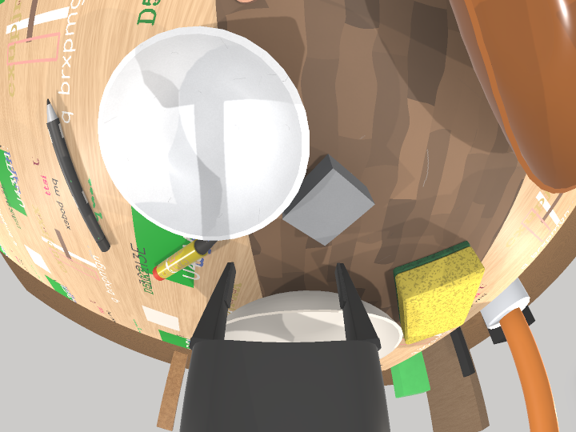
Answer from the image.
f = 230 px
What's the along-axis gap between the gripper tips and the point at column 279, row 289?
Approx. 2 cm.
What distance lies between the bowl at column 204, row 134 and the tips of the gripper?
The fingertips are 9 cm from the bowl at column 204, row 134.
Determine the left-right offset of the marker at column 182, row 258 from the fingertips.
For the marker at column 182, row 258: 7 cm left.
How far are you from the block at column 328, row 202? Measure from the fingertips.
I'd put it at 5 cm.
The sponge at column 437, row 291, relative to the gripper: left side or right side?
right
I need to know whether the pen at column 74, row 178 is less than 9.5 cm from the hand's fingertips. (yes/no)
no
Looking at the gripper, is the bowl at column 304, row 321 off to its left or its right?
From what I can see, right.
